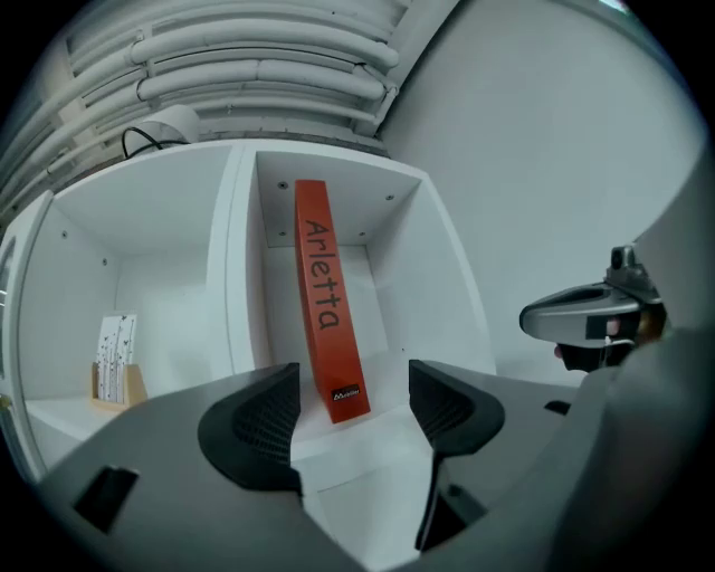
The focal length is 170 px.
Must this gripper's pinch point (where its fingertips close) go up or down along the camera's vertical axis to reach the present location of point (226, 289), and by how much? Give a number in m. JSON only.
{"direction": "up", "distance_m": 0.050}

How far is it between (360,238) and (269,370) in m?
0.381

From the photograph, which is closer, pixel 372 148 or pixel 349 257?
pixel 349 257

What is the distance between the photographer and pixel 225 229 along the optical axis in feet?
0.371

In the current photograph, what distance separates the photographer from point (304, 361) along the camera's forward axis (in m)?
0.319

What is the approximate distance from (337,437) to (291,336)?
242 mm

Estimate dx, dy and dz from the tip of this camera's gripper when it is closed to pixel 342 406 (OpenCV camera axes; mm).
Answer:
(-20, 48, 13)

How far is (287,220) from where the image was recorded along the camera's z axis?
0.925 ft

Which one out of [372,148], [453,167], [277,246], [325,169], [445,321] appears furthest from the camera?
[372,148]

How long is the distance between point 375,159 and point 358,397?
0.296 metres

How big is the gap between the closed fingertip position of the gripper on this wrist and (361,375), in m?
0.036

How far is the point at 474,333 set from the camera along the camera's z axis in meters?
0.210

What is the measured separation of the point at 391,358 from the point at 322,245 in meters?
0.343

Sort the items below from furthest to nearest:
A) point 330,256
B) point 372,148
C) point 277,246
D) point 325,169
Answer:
point 372,148 → point 277,246 → point 325,169 → point 330,256

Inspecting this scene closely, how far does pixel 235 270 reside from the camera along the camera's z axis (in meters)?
0.109

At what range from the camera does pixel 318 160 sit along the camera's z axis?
0.183 meters

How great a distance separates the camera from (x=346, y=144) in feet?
2.254

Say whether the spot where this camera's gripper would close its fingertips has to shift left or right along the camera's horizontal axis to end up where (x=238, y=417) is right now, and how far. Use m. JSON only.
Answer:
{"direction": "left", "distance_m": 0.043}

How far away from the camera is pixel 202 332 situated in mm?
259

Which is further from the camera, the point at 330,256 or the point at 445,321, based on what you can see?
the point at 445,321

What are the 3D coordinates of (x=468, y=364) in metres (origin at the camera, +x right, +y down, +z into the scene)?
(0.168, 0.120, 0.214)

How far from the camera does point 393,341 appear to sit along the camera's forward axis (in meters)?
0.385

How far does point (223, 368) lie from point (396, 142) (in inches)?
42.71

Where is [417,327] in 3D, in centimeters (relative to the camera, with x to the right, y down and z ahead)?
(11.8, 8.4, 31.6)

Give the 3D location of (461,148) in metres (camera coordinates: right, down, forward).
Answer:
(0.378, -0.497, 0.451)

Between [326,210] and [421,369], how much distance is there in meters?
0.166

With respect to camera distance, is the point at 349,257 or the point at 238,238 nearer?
the point at 238,238
